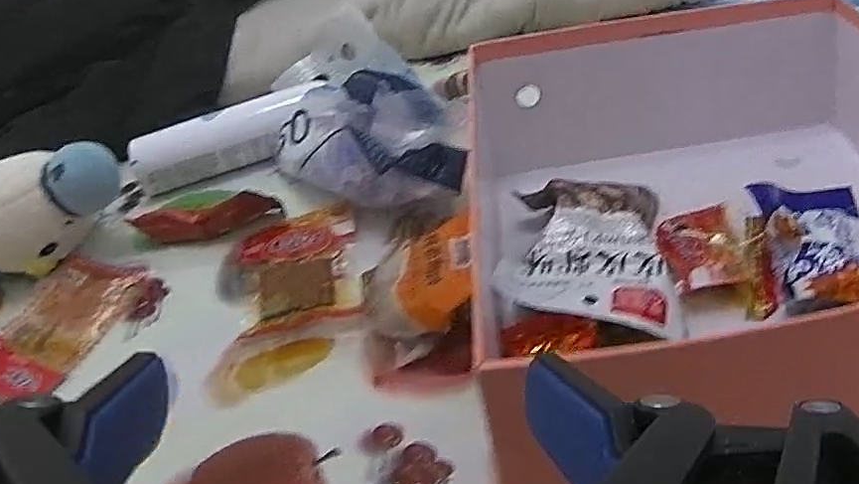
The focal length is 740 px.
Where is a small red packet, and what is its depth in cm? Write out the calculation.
Location: (206, 212)
Endpoints: (132, 227), (284, 211)
Size in pixels = √((284 − 132)² + (227 − 211)²) = 153 px
Actual size ≈ 13.4 cm
Distance = focal length × actual size ÷ size in pixels = 740 × 13.4 ÷ 153 = 64.8 cm
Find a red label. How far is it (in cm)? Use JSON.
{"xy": [299, 270], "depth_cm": 55.2}
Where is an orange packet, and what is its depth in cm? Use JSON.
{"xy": [430, 270], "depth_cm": 44.5}
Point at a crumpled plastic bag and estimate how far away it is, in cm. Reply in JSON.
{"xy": [376, 151], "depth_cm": 54.3}
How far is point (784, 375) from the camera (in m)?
0.242
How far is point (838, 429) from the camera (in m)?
0.073
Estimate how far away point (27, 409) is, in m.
0.087
